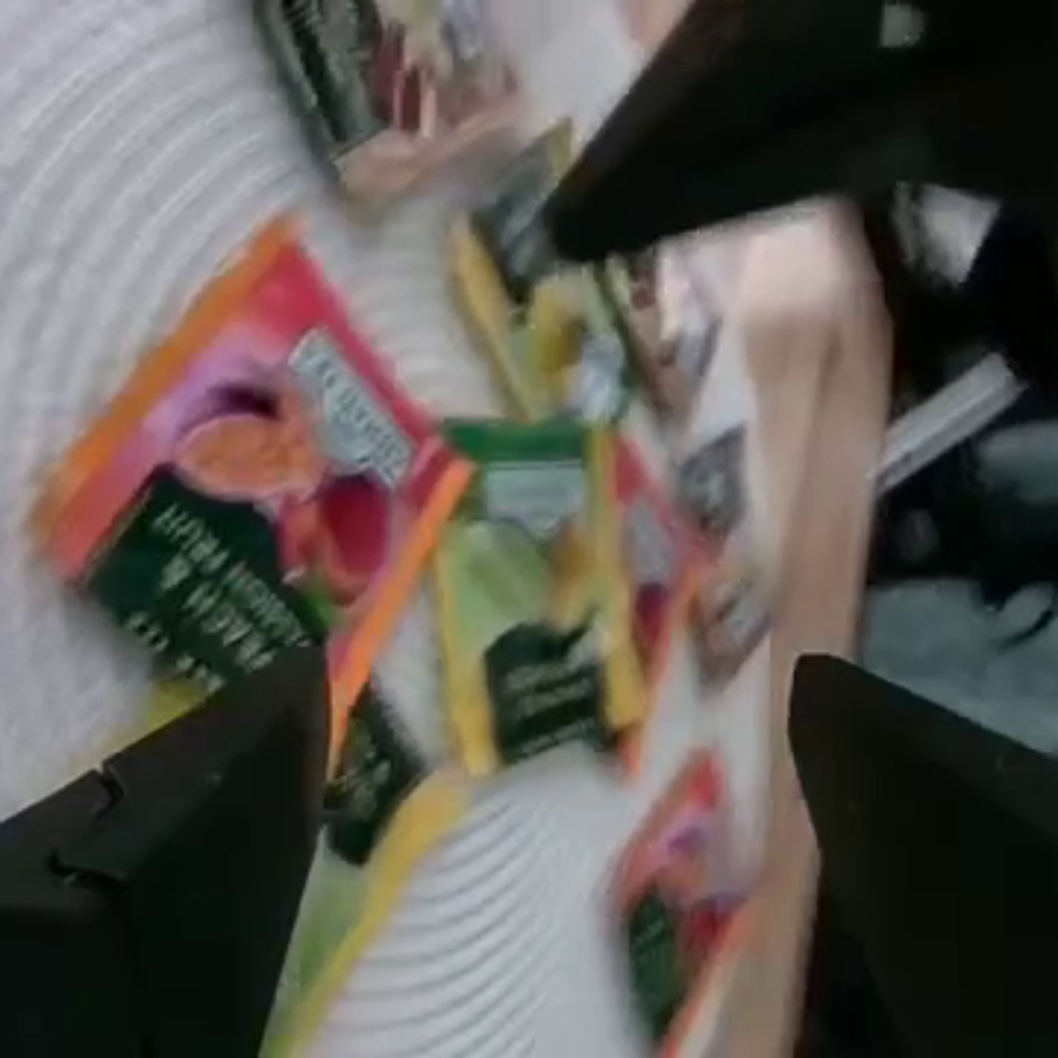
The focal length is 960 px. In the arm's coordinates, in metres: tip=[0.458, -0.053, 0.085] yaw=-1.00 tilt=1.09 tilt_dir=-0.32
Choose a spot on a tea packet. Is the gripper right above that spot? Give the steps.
Tea packet: at (392, 63)
Going straight down, the gripper lands at: (189, 722)
Error right in the image ≈ 0.026 m
Error up in the image ≈ 0.133 m
Image right, in the arm's axes = (cos(yaw), sin(yaw)) = (cos(-1.00), sin(-1.00)) = (0.540, -0.841)
Image up, in the arm's axes = (-sin(yaw), cos(yaw)) = (0.841, 0.540)
Move = error right × image right + error up × image up = 0.026 × (0.540, -0.841) + 0.133 × (0.841, 0.540) = (0.126, 0.050) m
Target = tip + move = (0.458, -0.053) + (0.126, 0.050) = (0.584, -0.003) m
Length of the move = √(0.126² + 0.050²) = 0.136 m
Lined up (within 0.02 m)? 0.136 ≥ 0.02, so no
